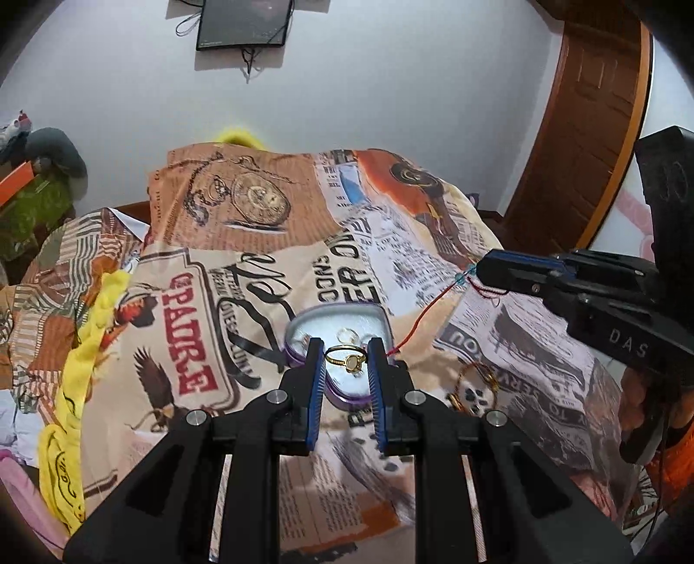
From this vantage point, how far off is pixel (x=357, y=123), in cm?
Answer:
124.7
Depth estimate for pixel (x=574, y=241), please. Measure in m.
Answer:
1.366
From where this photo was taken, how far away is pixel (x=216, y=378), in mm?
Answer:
205
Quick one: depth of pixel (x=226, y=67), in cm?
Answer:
82.4
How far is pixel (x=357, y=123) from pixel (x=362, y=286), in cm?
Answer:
125.2
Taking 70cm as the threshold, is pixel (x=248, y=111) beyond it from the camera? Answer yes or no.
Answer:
Yes.
